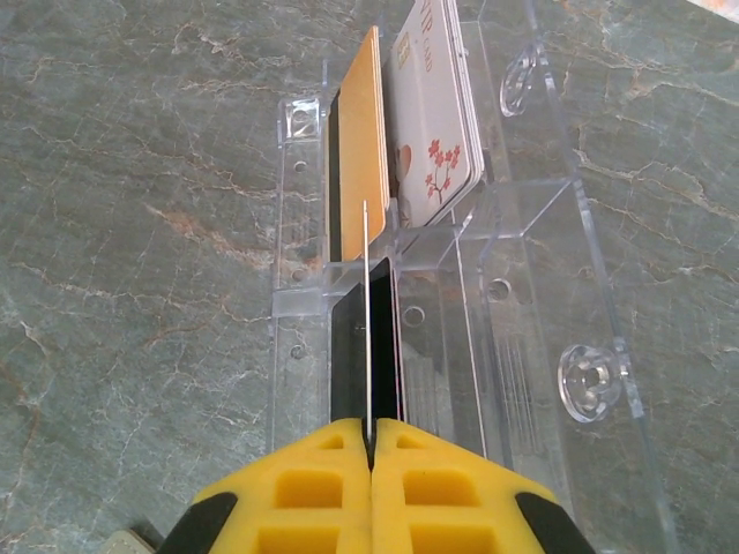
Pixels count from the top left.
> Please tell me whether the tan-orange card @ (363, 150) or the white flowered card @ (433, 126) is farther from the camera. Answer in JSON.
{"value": "tan-orange card"}
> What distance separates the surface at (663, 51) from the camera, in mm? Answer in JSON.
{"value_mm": 263}
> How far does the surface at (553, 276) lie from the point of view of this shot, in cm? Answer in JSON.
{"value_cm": 20.9}
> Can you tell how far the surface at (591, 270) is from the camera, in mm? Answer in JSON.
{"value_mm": 210}
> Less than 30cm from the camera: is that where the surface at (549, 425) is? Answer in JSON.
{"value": true}
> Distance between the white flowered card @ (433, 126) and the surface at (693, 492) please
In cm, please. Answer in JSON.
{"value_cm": 17.0}
